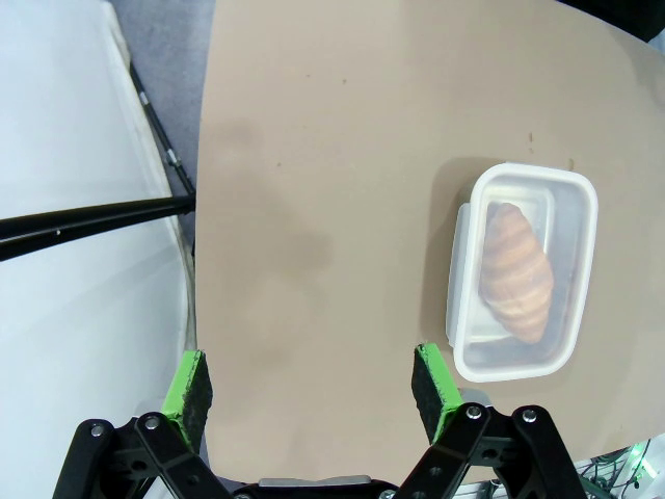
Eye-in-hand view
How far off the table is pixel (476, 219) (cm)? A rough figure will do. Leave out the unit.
4
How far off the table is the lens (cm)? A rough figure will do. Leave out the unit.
35
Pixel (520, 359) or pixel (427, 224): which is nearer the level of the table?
pixel (427, 224)
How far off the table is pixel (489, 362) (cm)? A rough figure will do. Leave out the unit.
2
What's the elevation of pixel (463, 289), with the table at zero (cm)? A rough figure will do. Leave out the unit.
3
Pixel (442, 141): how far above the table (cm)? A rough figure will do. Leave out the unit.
0
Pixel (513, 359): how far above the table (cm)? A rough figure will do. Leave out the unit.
2
